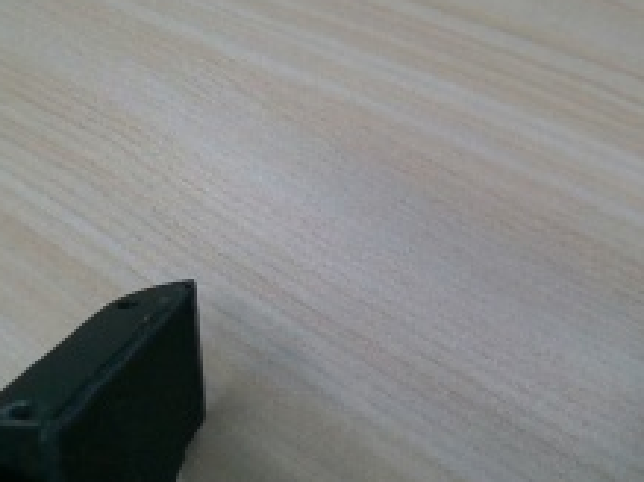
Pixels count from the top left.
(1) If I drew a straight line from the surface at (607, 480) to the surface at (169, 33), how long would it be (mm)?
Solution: 128
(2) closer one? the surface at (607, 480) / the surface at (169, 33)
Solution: surface at (607, 480)
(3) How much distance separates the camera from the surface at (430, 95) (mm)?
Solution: 134
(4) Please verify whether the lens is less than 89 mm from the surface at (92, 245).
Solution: no
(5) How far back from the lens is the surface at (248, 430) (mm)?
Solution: 103
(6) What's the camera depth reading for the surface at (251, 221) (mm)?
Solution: 123
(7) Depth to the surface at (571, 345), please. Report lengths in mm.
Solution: 104
